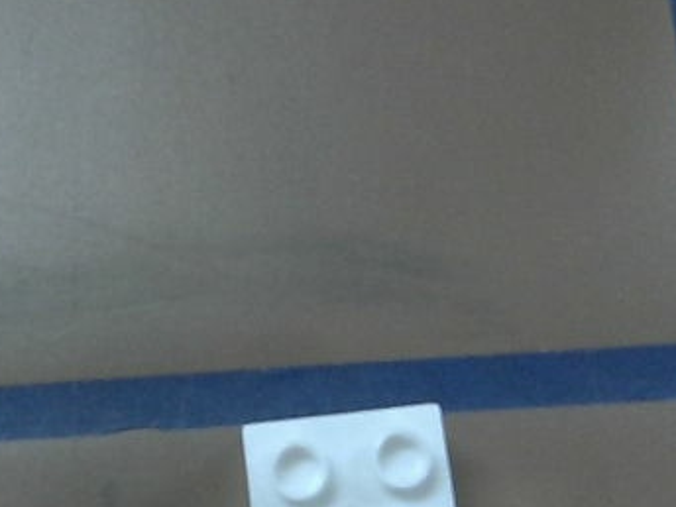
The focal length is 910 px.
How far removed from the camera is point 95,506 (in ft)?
0.51

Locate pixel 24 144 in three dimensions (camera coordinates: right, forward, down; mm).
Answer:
(-61, 173, -21)

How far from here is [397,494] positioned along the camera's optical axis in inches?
5.64

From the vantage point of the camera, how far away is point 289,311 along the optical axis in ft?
0.56

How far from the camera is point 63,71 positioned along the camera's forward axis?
0.584 ft

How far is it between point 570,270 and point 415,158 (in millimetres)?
35

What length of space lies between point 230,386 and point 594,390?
65 mm

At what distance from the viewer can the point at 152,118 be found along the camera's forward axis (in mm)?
177

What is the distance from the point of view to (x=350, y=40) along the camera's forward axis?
185mm

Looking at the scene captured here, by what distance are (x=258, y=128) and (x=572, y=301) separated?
67mm

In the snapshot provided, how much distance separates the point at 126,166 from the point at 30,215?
21mm

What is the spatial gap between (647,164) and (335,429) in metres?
0.08

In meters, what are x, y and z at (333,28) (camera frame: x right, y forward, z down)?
(-0.001, 0.185, -0.044)

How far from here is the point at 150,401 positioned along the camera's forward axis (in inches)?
6.39

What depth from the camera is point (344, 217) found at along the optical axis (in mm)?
175

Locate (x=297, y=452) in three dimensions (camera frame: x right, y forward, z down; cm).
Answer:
(-0.6, 14.4, 3.2)

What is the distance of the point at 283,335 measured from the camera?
0.17 metres

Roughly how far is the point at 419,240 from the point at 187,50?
5.9cm
